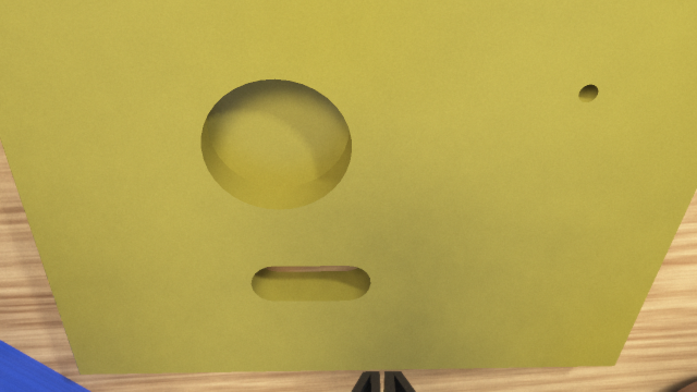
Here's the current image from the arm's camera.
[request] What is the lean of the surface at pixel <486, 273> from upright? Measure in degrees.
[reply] 90 deg.
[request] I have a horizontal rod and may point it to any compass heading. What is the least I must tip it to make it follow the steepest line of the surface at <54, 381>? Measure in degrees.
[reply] 90 deg.
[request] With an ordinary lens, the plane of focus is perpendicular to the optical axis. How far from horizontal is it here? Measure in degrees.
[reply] 35 deg.
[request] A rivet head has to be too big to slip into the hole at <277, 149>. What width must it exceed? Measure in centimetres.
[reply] 4.3 centimetres.
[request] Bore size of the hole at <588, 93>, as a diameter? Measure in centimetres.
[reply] 0.5 centimetres.
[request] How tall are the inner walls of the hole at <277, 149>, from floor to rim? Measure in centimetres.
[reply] 1.2 centimetres.
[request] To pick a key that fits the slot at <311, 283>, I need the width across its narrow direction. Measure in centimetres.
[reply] 1.6 centimetres.
